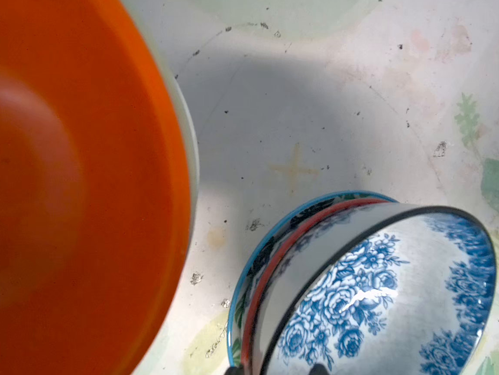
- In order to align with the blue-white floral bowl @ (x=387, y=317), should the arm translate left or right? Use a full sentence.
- The side of the gripper that the blue-white floral bowl @ (x=387, y=317) is on is the right.
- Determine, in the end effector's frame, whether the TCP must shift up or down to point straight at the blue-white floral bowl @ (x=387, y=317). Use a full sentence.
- To aim directly at the blue-white floral bowl @ (x=387, y=317), the end effector must shift, in its own frame, down.
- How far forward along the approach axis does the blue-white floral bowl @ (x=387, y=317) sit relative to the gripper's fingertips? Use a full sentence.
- Ignoring sideways offset, the blue-white floral bowl @ (x=387, y=317) is ahead of the fingertips along the gripper's axis by 2.5 inches.
